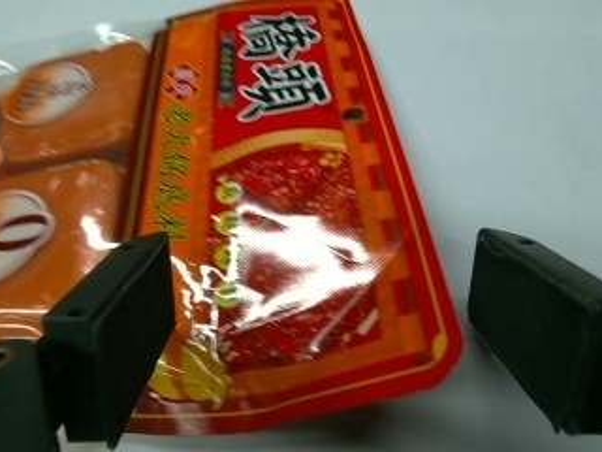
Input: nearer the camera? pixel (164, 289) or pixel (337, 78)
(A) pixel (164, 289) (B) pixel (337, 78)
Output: A
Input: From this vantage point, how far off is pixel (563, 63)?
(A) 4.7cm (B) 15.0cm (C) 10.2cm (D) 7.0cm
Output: B
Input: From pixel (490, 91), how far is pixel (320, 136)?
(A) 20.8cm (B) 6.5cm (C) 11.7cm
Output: B
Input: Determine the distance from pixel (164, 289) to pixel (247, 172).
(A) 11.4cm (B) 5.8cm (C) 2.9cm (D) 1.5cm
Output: B
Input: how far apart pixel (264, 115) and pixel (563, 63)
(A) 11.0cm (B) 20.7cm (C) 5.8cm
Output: A
